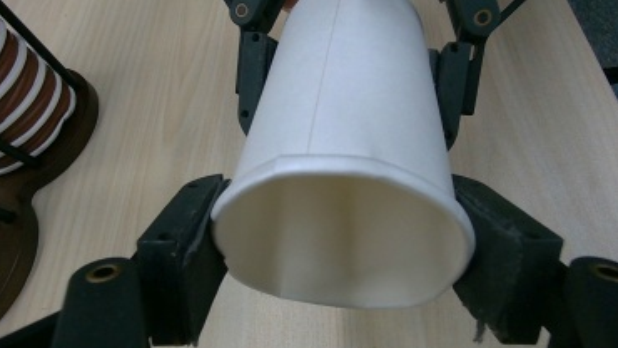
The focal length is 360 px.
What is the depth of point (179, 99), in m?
0.253
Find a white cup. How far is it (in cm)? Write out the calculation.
Pixel: (343, 230)
Edge pixels: (234, 177), (440, 126)
Apparent size = sqrt((440 - 234)**2 + (177 - 126)**2) = 212 px
True size ~ 4.6 cm
Distance = focal length * true size / apparent size = 360 * 4.6 / 212 = 7.8 cm
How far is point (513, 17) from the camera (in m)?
0.220
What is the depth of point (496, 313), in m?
0.070
